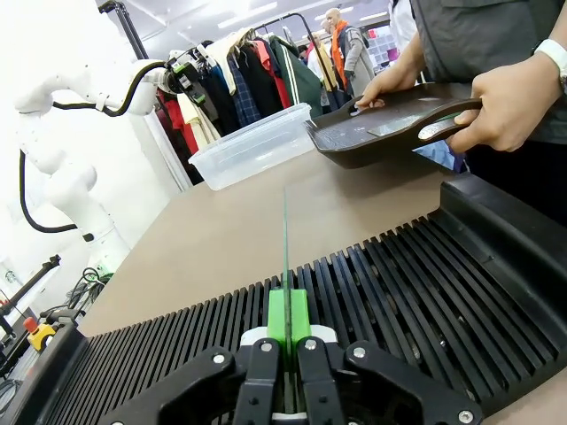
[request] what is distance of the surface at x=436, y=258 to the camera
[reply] 22.4 centimetres
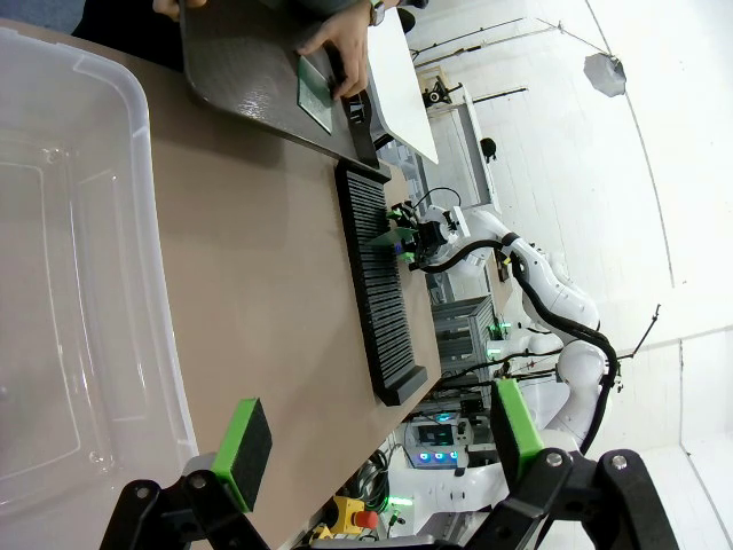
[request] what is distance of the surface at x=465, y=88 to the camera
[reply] 338.4 centimetres
